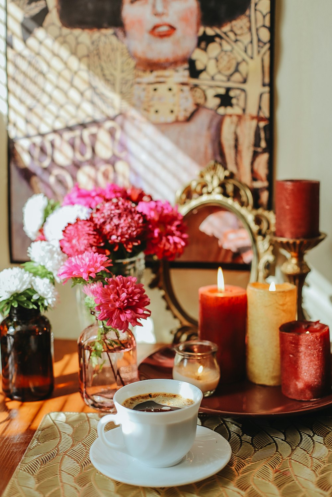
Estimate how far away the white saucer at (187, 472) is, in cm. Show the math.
Endpoints: (89, 458), (231, 456)
Real span ≈ 16.0 cm
Span in the image = √((231 − 89)² + (458 − 456)²) = 142 px
Focal length ≈ 480 px
Distance = focal length × real span / span in the image = 480 × 16.0 / 142 = 54.1 cm
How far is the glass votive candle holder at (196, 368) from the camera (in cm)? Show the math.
Endpoints: (204, 340), (204, 396)
Real span ≈ 8.3 cm
Span in the image = 396 − 340 = 56 px
Distance = focal length × real span / span in the image = 480 × 8.3 / 56 = 71.1 cm
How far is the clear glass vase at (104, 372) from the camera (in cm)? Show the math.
Endpoints: (96, 323), (100, 410)
Real span ≈ 13.5 cm
Span in the image = √((100 − 96)² + (410 − 323)²) = 87 px
Distance = focal length × real span / span in the image = 480 × 13.5 / 87 = 74.5 cm
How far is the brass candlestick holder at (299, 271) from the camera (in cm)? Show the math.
Endpoints: (297, 239), (304, 320)
Real span ≈ 15.3 cm
Span in the image = √((304 − 297)² + (320 − 239)²) = 81 px
Distance = focal length × real span / span in the image = 480 × 15.3 / 81 = 90.7 cm
